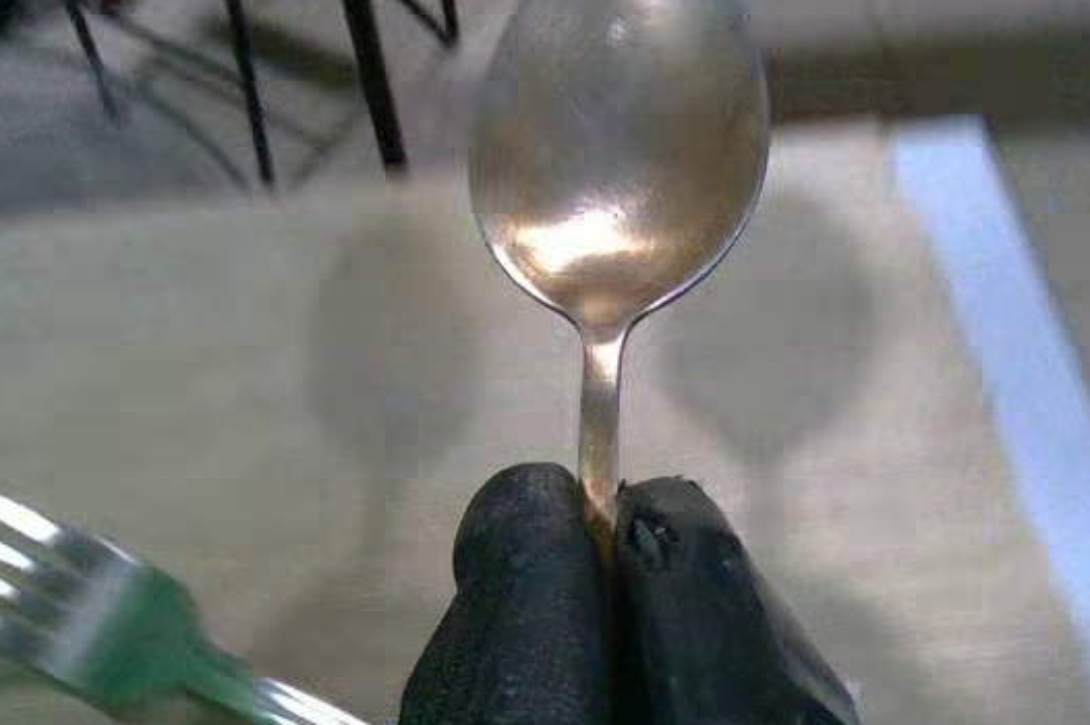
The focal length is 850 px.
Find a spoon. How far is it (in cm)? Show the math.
Pixel: (622, 133)
Edge pixels: (470, 177), (705, 275)
Size in the image = √((705 - 470)² + (275 - 177)²) = 255 px
Actual size ≈ 3.5 cm
Distance = focal length × actual size / size in the image = 850 × 3.5 / 255 = 11.7 cm
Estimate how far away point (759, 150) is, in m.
0.12
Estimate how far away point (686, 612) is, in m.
0.07
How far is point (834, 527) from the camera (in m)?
0.15
